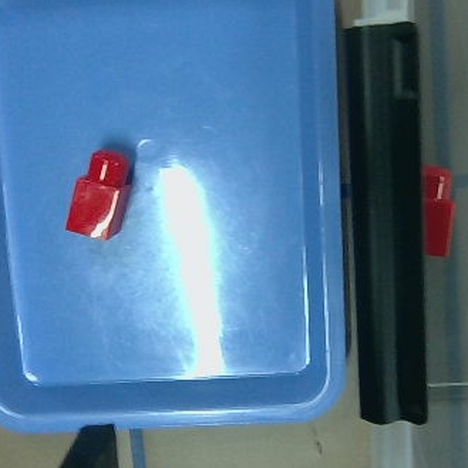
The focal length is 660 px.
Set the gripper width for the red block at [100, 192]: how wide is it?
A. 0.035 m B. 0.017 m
A
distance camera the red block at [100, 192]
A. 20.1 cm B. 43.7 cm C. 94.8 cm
B
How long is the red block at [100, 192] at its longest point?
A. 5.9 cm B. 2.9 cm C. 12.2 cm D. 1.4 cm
A
